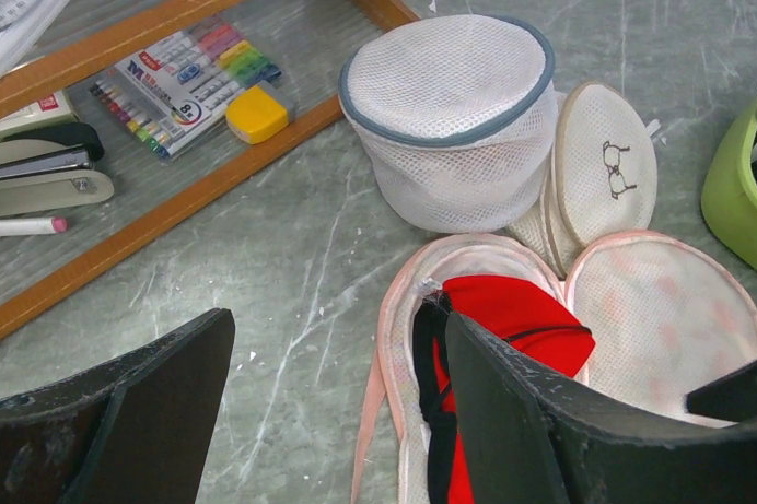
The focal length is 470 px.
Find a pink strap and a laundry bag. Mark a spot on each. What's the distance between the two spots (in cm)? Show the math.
Pink strap: at (374, 398), depth ≈ 38.2 cm
Laundry bag: at (445, 90), depth ≈ 36.5 cm
Offset in the image plane ≈ 25.0 cm
Depth offset = 38.2 − 36.5 = 1.7 cm
Straight-line distance = √(offset in the image plane² + depth offset²) = √(25.0² + 1.7²) = 25.1 cm
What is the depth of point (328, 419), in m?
0.374
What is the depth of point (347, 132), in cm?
46.8
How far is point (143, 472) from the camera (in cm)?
9.0
